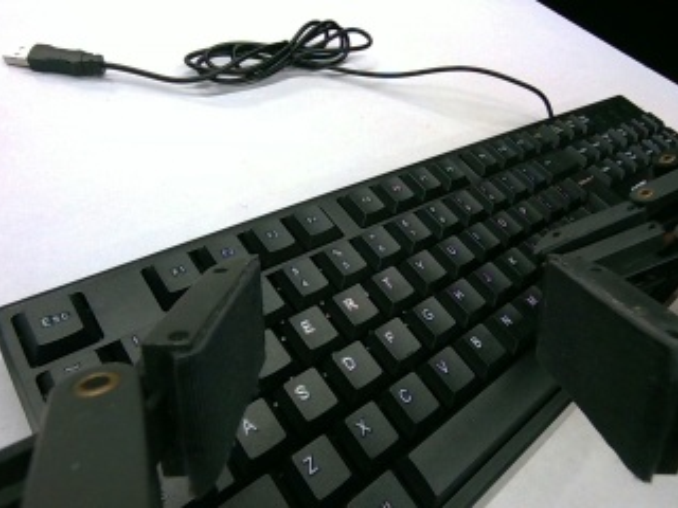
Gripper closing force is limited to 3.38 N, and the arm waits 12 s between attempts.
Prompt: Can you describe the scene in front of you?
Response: A black keyboard lies at an angle on a white surface, with its cable bundled up behind it and ending in a USB plug. My two dark gripper fingers are in the foreground, one on each side, over the keyboard.

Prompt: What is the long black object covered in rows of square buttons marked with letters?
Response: A computer keyboard

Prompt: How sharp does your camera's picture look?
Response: Somewhat soft and grainy

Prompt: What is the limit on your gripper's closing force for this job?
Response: The gripper closing force is limited to 3.38 N.

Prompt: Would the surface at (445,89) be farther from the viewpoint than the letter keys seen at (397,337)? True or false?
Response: true

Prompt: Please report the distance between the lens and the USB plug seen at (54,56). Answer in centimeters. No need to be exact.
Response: about 25 cm

